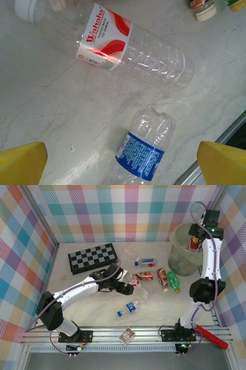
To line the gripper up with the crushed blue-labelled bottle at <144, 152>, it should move 2.8 centimetres to the right and 7.5 centimetres down.
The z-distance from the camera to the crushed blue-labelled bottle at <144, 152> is 18.6 centimetres.
